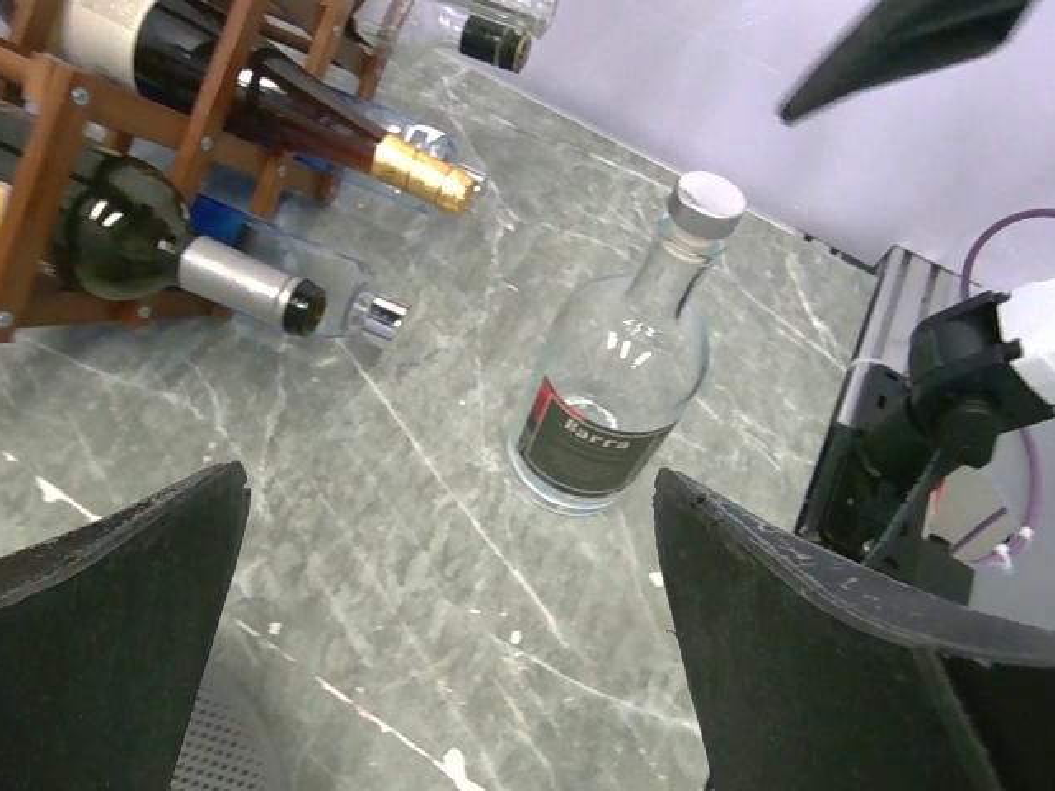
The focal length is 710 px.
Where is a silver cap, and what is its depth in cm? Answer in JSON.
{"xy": [708, 198], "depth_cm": 31.3}
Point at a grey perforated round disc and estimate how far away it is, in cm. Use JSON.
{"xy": [228, 762], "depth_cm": 31.0}
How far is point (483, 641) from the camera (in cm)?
42.8
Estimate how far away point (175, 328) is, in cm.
51.6
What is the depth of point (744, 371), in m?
0.594
